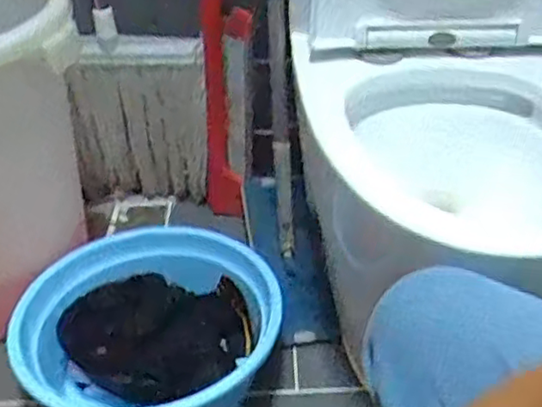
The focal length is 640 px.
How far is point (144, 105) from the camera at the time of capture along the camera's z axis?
133.1cm

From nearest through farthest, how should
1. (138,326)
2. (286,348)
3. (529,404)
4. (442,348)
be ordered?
(529,404) < (442,348) < (138,326) < (286,348)

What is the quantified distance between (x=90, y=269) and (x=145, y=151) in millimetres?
424

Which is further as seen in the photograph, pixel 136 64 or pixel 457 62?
pixel 136 64

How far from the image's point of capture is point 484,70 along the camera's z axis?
3.141 feet

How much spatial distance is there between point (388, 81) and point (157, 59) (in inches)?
19.67

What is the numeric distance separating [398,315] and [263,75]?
0.743 metres

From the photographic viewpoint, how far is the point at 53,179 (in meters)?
1.126

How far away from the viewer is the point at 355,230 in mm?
826

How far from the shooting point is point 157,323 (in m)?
0.935

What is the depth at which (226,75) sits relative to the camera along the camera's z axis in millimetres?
1257

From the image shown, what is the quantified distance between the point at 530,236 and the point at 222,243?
0.563 meters

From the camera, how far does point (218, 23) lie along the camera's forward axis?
3.995 ft

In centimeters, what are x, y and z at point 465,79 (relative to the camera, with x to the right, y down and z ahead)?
(29.2, -18.5, 96.3)

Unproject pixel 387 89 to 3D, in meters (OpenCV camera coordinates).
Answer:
(0.178, -0.172, 0.984)

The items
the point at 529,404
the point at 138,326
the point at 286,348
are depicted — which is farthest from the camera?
the point at 286,348

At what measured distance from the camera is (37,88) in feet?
3.458

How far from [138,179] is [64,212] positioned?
11.90 inches

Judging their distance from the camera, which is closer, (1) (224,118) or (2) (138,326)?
(2) (138,326)

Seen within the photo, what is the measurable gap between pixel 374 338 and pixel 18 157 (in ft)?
2.509

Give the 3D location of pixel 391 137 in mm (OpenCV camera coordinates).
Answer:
(201, -110, 1071)

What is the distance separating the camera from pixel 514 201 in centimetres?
111.3

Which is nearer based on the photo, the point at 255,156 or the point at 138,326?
the point at 138,326
